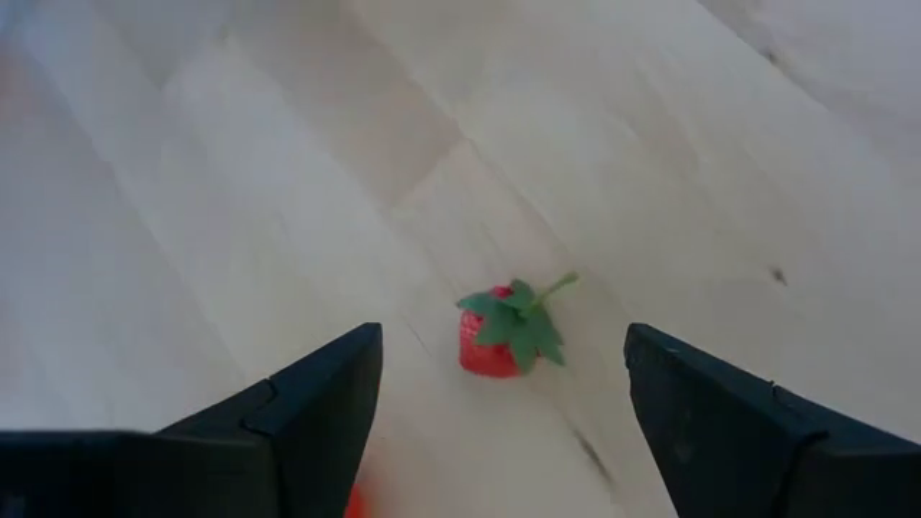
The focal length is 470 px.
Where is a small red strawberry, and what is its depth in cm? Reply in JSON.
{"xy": [510, 335], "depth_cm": 15.9}
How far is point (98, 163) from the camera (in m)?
0.241
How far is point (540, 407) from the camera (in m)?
0.177
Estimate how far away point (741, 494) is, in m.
0.067
